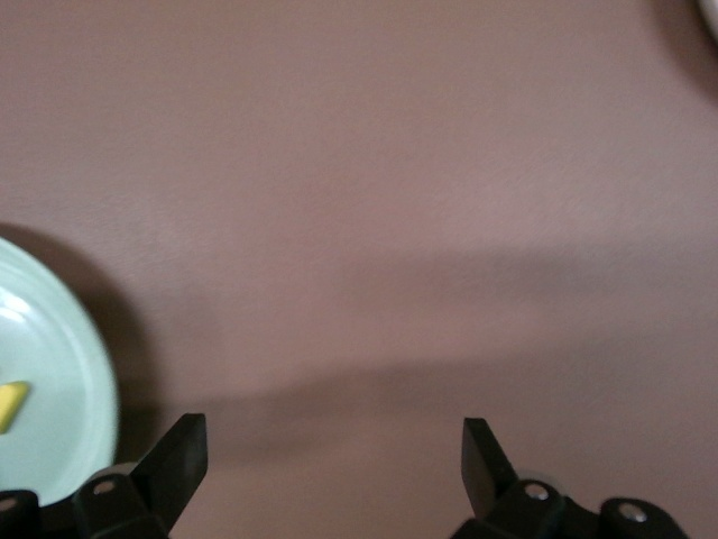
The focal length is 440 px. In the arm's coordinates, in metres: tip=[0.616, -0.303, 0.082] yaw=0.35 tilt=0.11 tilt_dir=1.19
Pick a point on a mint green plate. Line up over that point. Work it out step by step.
Mint green plate: pixel (61, 438)
Going straight down, the gripper lands at: (333, 381)
Gap right in the picture ≈ -0.148 m
Gap up in the picture ≈ -0.024 m
Picture right, in the arm's axes = (cos(yaw), sin(yaw)) = (cos(0.35), sin(0.35)) = (0.939, 0.343)
Picture up, in the arm's axes = (-sin(yaw), cos(yaw)) = (-0.343, 0.939)
Move = gap right · picture right + gap up · picture up = -0.148 · (0.939, 0.343) + (-0.024) · (-0.343, 0.939) = (-0.131, -0.073) m
Goal = tip + move = (0.616, -0.303) + (-0.131, -0.073) = (0.485, -0.376) m
Distance to move = √((-0.131)² + (-0.073)²) = 0.150 m
Lined up already (within 0.02 m)? 0.150 ≥ 0.02, so no
